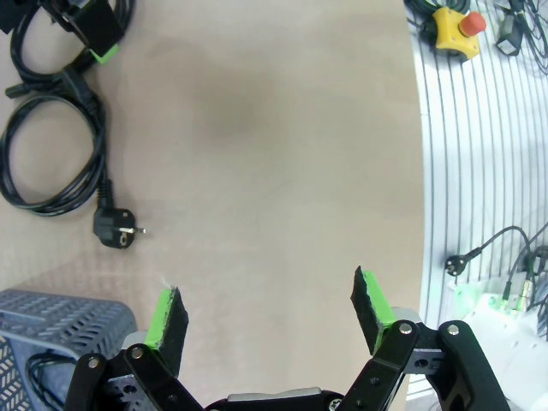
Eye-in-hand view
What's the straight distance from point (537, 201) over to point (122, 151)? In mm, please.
742 millimeters
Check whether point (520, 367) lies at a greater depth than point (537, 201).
no
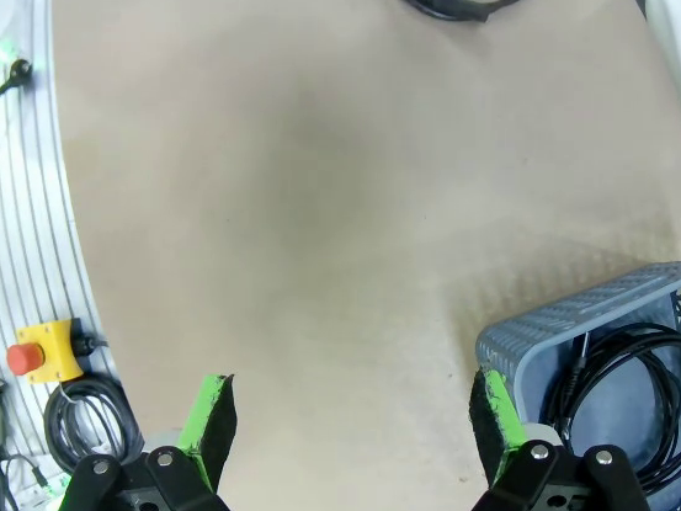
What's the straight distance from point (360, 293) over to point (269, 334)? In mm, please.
81 millimeters
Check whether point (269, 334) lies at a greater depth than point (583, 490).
yes
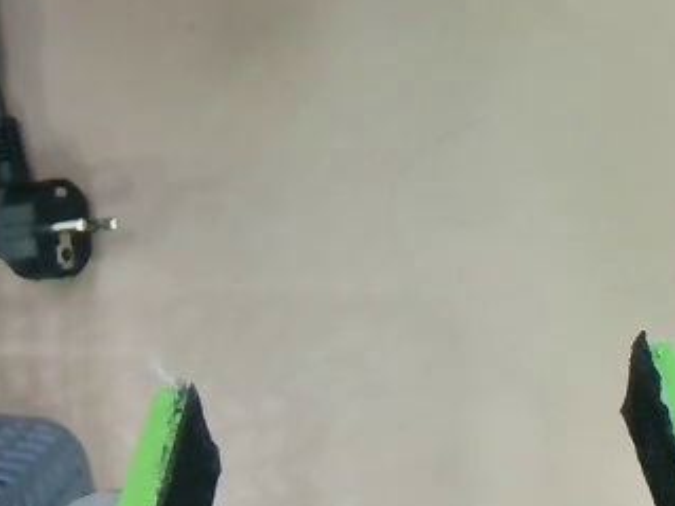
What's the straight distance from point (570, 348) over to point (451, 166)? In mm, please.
88 millimeters
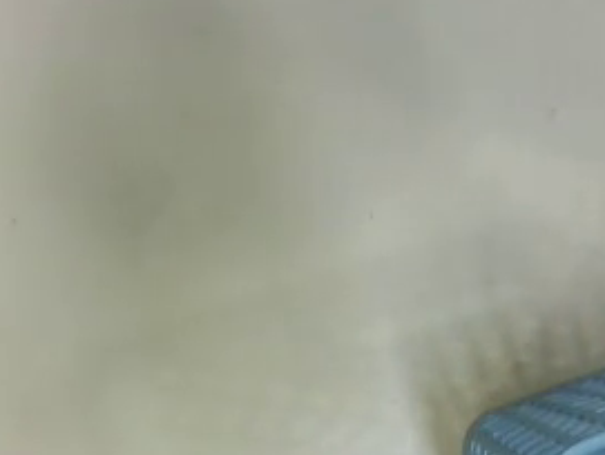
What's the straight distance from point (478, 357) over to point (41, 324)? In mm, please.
196 millimeters
